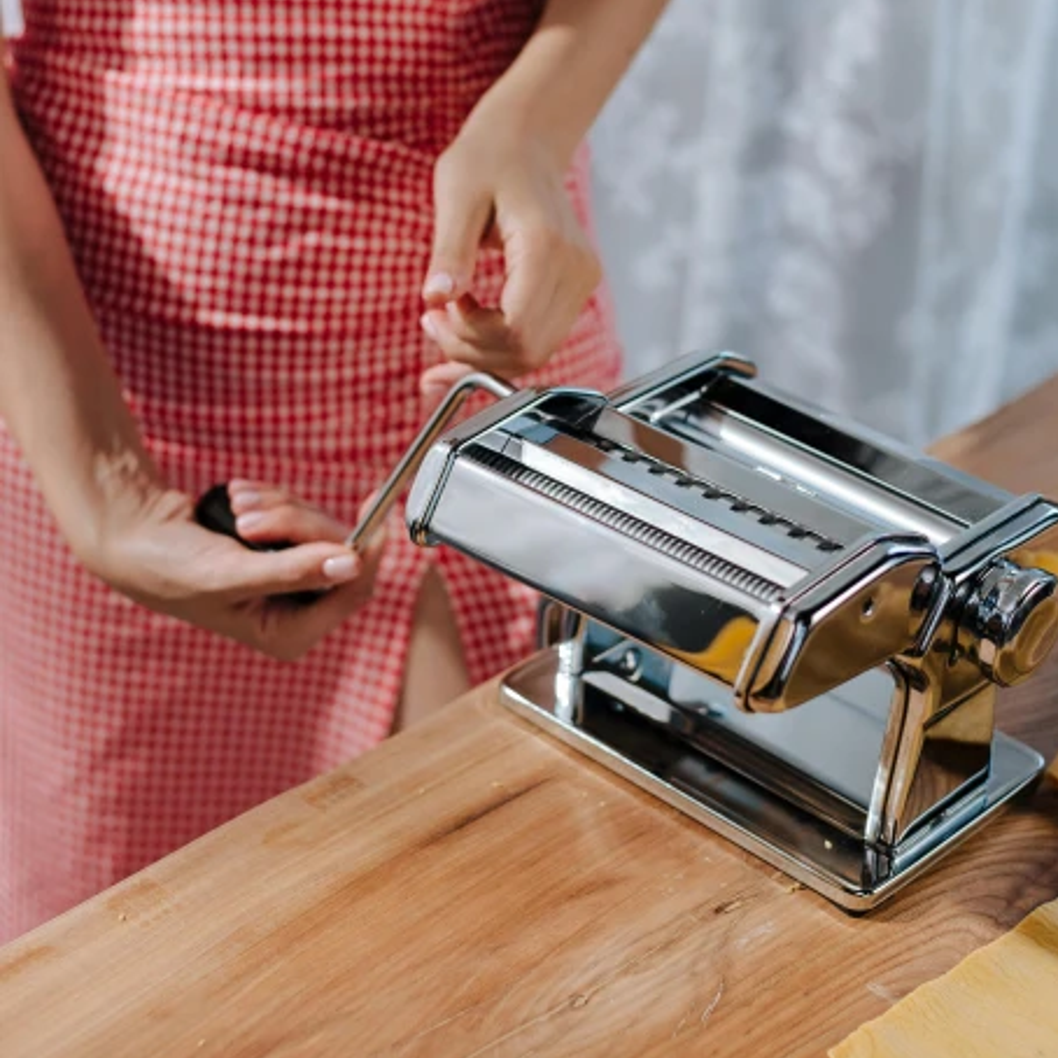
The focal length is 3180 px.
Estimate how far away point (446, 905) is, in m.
1.07
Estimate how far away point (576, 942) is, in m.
1.06
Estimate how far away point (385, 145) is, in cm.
130.3
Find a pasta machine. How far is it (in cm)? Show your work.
Location: (758, 607)
Opposite edges: (422, 432), (1038, 760)
Size in pixels = √((1038 − 422)² + (760 − 432)²) = 698 px
Physical size ≈ 24.0 cm
Depth = focal length × physical size ÷ size in pixels = 3180 × 24.0 ÷ 698 = 109.3 cm
